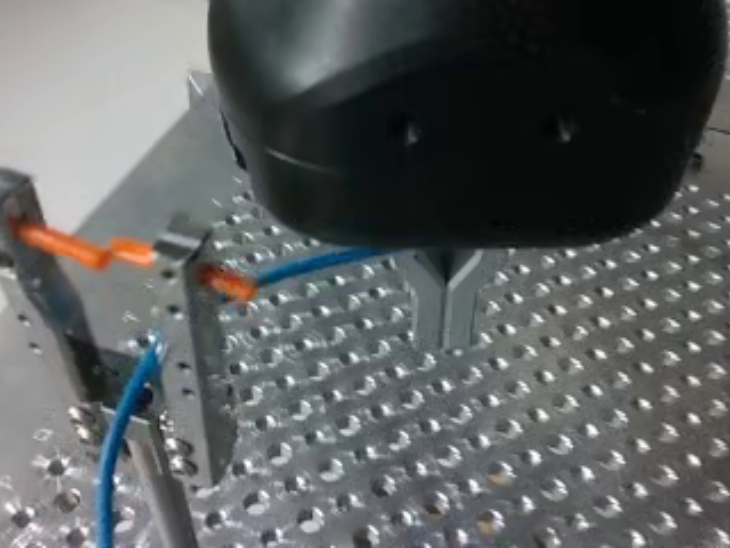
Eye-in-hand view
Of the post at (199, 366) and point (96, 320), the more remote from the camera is point (96, 320).
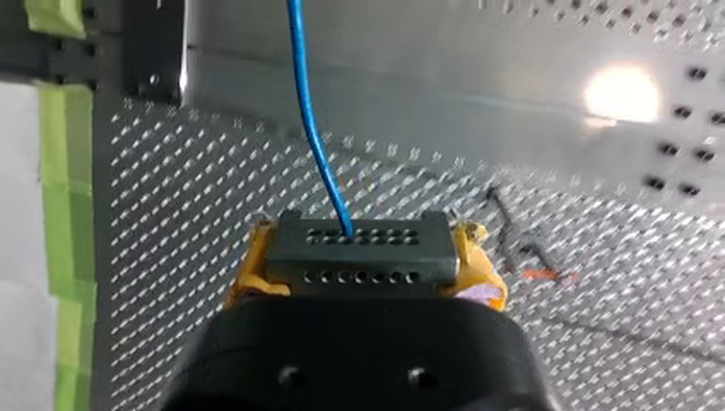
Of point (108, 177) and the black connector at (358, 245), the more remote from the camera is point (108, 177).
